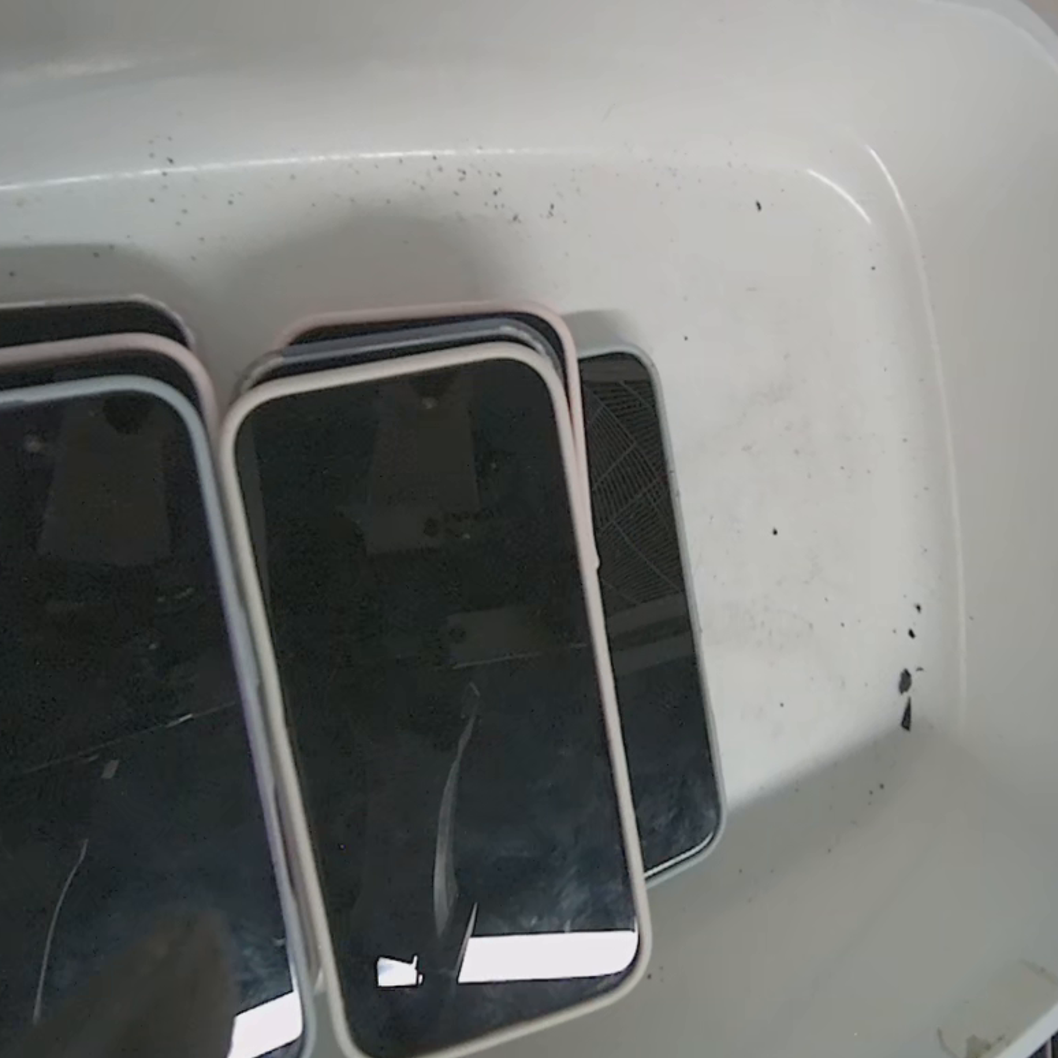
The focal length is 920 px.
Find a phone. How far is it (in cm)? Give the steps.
Pixel: (405, 514)
Edge pixels: (379, 361), (511, 1037)
Apparent span = √((511 − 379)² + (1037 − 361)²) = 689 px
Real span ≈ 14.9 cm
Distance from the camera = focal length × real span / apparent span = 920 × 14.9 / 689 = 19.9 cm
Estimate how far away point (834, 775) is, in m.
0.320
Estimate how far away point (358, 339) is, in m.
0.209
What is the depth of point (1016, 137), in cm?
27.7
